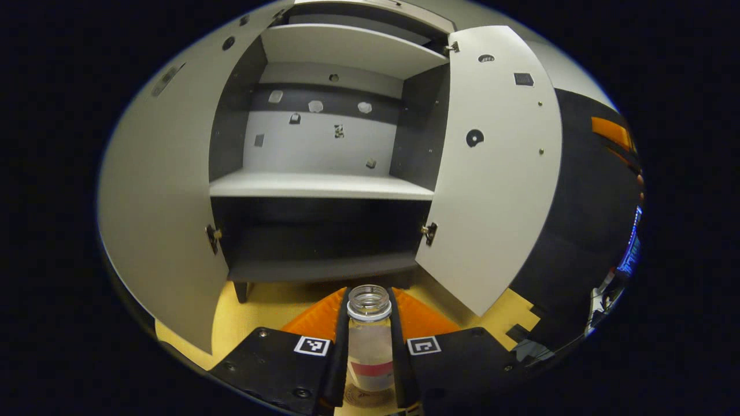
As for the spot at (362, 294) and the spot at (501, 134), the farther away is the spot at (501, 134).
The photo places the spot at (354, 193) at a depth of 0.320 meters.
From where the picture was taken, the spot at (415, 113) is about 0.474 meters away.
The estimated depth of the spot at (257, 107) from the camera is 0.400 meters.
The distance between the lens and the spot at (495, 258) is 0.247 meters.
The camera sees the spot at (506, 181) at a depth of 0.234 meters.
